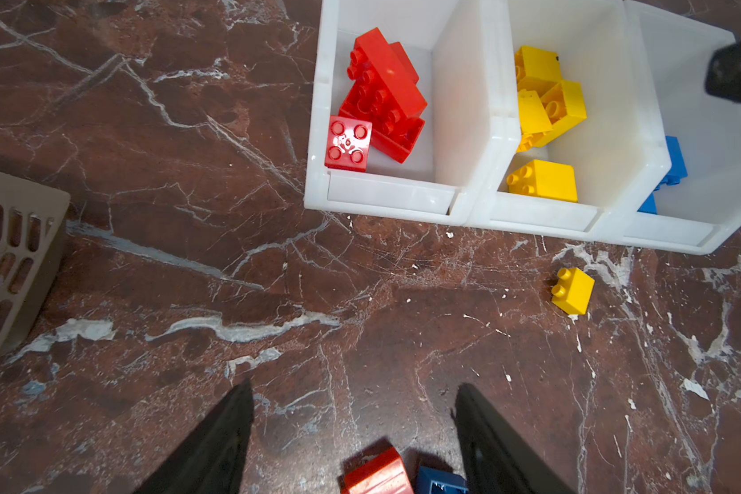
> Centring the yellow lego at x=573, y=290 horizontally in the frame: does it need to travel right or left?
left
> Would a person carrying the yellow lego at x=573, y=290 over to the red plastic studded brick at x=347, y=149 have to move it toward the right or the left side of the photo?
left
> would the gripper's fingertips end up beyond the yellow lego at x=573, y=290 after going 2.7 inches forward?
no
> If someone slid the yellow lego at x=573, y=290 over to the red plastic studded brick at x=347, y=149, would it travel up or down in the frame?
up
